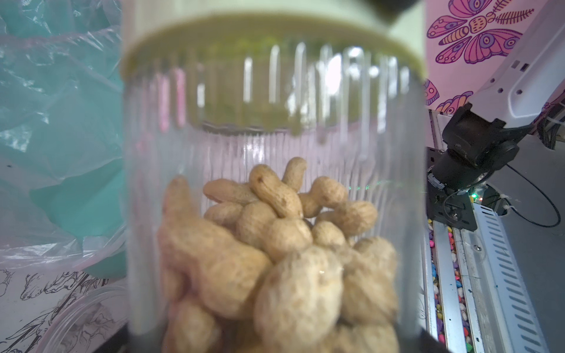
- Looking at this photo, what's the depth of the point at (444, 158)?
- approx. 375 mm
- Depth reading at the point at (94, 226)?
- approx. 187 mm
- the depth at the point at (92, 258)?
- approx. 190 mm
- From where the camera is, is the point at (483, 332) the more distant one compared to the point at (464, 277)?
- no
